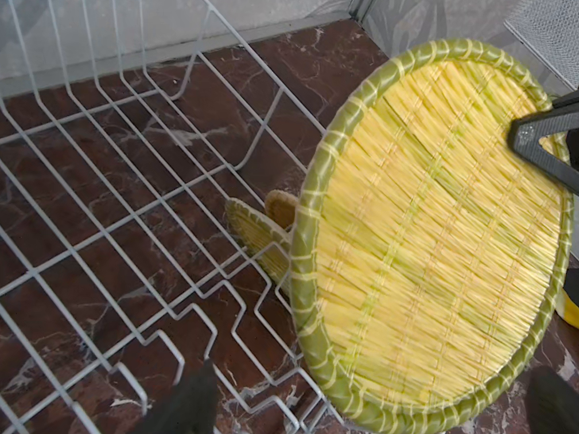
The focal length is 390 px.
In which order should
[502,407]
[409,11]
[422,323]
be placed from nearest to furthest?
[422,323] < [502,407] < [409,11]

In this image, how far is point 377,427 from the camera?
18.2 cm

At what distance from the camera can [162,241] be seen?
399 mm

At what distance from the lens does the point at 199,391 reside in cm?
10.0

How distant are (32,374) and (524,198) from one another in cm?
34.9

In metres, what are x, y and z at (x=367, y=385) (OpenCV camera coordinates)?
(0.037, 0.070, 0.180)

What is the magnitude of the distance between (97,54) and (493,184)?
1.511 feet

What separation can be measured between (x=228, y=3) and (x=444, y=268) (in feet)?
1.686

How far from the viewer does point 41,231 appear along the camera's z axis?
0.373 m

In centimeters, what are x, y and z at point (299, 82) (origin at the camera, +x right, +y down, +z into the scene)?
(1.8, -19.0, 57.4)

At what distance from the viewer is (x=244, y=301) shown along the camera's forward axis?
0.395 meters

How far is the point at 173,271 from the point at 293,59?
1.176 feet

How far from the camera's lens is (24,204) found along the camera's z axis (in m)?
0.379

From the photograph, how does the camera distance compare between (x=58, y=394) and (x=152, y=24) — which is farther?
(x=152, y=24)

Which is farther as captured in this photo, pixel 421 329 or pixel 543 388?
pixel 421 329

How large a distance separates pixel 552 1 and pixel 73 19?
0.640 metres

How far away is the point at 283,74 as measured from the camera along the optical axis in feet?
1.870

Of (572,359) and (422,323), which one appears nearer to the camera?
(422,323)

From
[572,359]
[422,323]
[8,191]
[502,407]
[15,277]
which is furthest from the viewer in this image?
[572,359]

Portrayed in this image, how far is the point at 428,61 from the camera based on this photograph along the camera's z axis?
14.9 cm

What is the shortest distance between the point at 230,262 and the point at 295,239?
26.9 cm

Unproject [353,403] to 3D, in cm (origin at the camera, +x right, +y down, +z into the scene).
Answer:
(2.9, 7.4, 17.2)

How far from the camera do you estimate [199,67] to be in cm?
52.0
